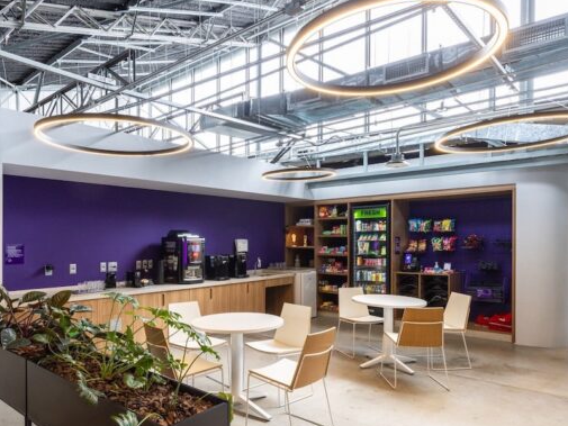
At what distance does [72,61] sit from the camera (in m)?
6.24

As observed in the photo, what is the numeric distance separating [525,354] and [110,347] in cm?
611

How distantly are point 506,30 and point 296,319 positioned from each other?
3.25 metres

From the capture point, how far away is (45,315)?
10.4 feet

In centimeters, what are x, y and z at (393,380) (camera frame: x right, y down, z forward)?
(127, 201, 508)

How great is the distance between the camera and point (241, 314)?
4496 mm

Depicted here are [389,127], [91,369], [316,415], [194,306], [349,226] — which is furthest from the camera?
[349,226]

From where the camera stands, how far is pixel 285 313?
4.81m

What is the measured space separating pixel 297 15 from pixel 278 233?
20.9 ft

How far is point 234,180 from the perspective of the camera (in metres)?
7.31

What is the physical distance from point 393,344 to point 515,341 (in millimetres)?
2747

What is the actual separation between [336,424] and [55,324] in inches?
104

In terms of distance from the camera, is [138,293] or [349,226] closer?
[138,293]

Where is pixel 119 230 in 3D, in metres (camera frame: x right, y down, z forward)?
(-2.66, 0.29, 6.36)

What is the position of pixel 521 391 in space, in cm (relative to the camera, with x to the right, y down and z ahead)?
(255, 198, 487)

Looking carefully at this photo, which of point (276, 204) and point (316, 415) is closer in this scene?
point (316, 415)

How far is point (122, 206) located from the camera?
643 centimetres

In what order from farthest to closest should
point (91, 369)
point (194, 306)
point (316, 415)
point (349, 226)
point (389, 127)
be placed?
point (349, 226)
point (389, 127)
point (194, 306)
point (316, 415)
point (91, 369)

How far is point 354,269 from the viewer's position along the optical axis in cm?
876

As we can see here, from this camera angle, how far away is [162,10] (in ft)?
13.8

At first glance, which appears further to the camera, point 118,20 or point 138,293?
point 138,293

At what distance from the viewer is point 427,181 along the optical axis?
8.00 m

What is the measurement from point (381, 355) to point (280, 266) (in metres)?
4.16
